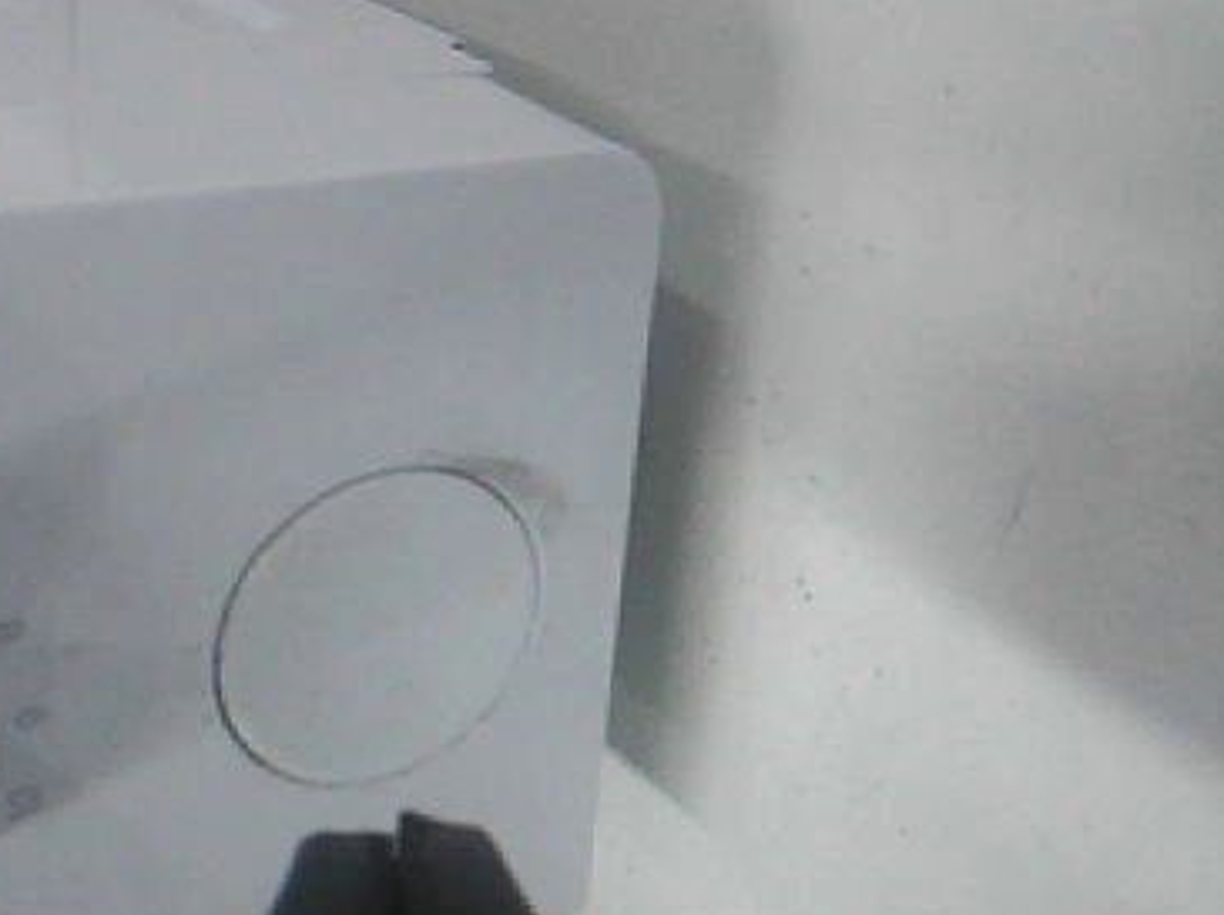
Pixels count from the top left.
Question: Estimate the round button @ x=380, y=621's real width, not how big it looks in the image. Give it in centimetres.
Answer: 3.7 centimetres

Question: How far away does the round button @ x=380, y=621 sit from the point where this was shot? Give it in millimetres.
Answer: 169 millimetres

